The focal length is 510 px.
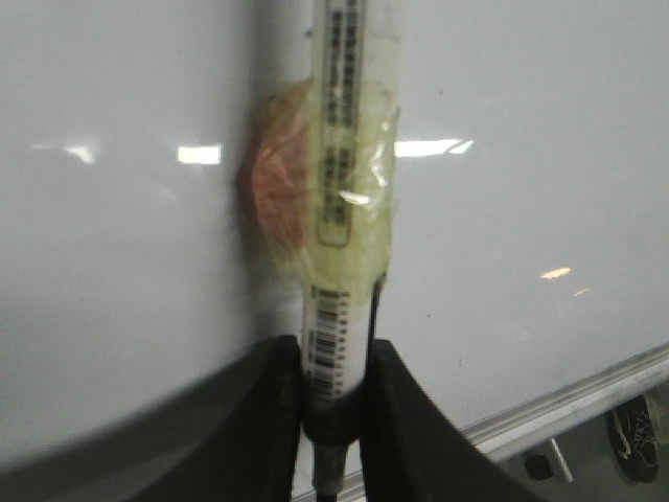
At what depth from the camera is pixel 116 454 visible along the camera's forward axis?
111 mm

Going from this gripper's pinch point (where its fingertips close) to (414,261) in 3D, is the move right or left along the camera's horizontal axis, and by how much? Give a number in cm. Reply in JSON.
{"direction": "right", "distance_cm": 2.2}

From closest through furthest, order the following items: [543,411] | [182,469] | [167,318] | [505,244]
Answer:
[182,469] < [167,318] < [505,244] < [543,411]

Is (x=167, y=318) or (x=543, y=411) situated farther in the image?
(x=543, y=411)

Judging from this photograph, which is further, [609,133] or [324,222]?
[609,133]

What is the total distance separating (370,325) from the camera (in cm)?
9.7

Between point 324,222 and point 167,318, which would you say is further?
point 167,318

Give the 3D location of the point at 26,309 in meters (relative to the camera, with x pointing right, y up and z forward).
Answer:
(-0.056, -0.014, 0.095)

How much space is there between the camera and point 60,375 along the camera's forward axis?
0.335ft

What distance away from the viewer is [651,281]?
8.08 inches

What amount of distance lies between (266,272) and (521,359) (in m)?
0.10

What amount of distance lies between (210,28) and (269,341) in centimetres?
6.9

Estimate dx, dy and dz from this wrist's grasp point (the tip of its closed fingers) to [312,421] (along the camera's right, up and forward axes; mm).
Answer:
(-4, -4, -17)

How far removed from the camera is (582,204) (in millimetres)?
167

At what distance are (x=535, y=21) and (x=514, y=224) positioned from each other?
56mm

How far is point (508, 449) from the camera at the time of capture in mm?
180

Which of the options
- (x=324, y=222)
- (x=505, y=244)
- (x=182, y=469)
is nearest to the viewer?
(x=182, y=469)

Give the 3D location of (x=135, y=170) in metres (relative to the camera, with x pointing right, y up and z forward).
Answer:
(-0.037, 0.011, 0.096)

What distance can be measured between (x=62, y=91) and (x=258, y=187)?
36mm

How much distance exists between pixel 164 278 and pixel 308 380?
0.04m

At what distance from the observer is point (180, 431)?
0.382 feet

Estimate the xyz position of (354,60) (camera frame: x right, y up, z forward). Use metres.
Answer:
(0.003, 0.026, 0.079)

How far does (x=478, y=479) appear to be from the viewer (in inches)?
2.62

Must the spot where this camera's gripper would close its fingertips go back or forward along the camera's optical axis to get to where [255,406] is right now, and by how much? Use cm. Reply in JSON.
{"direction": "back", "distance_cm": 3.3}

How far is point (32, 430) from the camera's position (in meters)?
0.10

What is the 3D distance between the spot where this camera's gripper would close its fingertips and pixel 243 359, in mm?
21
